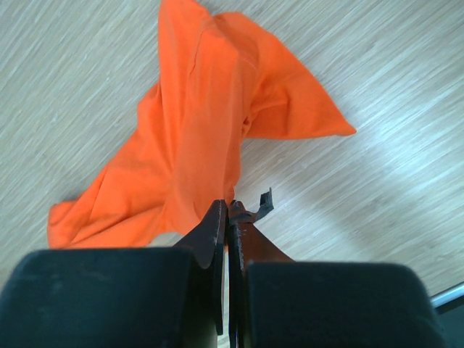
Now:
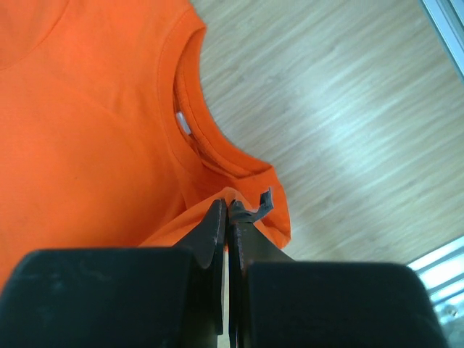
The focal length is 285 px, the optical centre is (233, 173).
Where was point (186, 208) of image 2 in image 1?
hidden
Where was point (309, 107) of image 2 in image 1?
[351, 106]
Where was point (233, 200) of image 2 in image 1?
on the gripper
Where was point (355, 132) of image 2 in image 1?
[402, 128]
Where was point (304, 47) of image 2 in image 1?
[341, 47]
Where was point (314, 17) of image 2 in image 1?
[350, 17]
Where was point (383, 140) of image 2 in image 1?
[436, 135]
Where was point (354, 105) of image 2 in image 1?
[399, 101]
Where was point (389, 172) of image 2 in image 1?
[446, 170]
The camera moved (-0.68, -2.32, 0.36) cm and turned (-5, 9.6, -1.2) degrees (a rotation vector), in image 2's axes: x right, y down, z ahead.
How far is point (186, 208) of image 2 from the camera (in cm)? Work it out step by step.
Same point in image 1: hidden, so can't triangulate
Depth by eye ≈ 32.9 cm
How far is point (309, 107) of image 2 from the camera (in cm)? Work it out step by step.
Same point in image 1: (351, 106)
Lens distortion: small
Corrected for the turn = (351, 106) rotated by (5, -9.6, 1.2) degrees = (302, 85)
Parallax in y = 85 - 107 = -22 px
Pixels from centre = 85 - 173 = -88 px
Depth = (focal length · move down - pixels from centre · move ahead) / parallax = (285 · (-2.32) - (-88) · 0.36) / (-22) = (-661.2 - (-31.68)) / (-22) = -629.52 / (-22) = 28.6 cm
